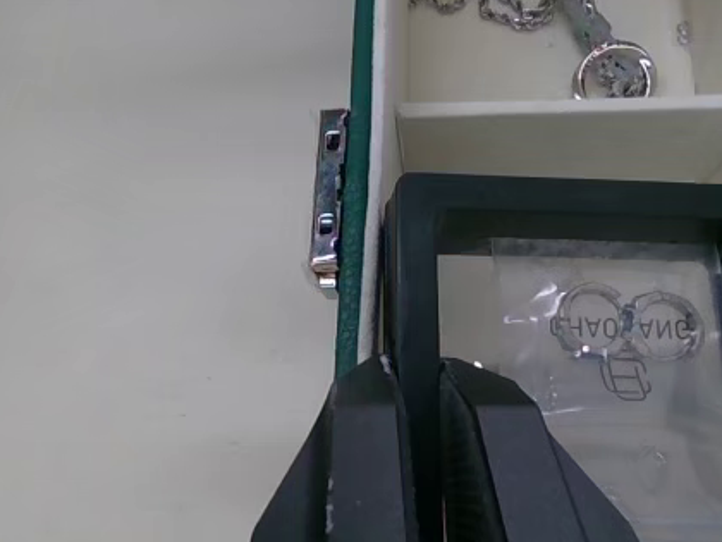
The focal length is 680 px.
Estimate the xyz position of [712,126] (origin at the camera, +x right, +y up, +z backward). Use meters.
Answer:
(0.076, 0.031, -0.147)

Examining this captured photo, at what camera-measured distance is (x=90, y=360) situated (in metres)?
0.179

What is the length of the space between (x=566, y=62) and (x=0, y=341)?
0.173 m

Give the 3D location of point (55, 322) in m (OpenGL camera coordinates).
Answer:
(-0.084, -0.014, -0.185)

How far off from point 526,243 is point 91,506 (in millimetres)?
125

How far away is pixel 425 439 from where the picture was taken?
0.314 feet

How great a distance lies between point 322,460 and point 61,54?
0.193 meters

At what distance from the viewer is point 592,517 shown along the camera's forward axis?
0.216 ft

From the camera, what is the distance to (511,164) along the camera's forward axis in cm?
16.5

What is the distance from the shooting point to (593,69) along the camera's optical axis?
7.14 inches

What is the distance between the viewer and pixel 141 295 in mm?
184

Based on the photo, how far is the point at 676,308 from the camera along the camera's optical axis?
0.384ft

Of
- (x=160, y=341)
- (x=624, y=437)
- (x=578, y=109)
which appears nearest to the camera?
(x=624, y=437)

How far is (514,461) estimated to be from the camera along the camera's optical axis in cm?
7.1

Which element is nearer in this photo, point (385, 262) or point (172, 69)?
point (385, 262)

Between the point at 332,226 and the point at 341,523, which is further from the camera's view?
the point at 332,226

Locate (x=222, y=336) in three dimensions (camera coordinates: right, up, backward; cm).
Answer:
(-3.6, -1.7, -17.7)

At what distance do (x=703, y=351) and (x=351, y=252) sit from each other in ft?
0.208

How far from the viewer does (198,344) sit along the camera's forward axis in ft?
0.579

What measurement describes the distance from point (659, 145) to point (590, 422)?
0.076 m

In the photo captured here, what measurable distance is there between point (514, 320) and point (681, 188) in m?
0.036

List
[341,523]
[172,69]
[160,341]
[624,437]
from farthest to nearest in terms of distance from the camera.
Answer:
[172,69], [160,341], [624,437], [341,523]
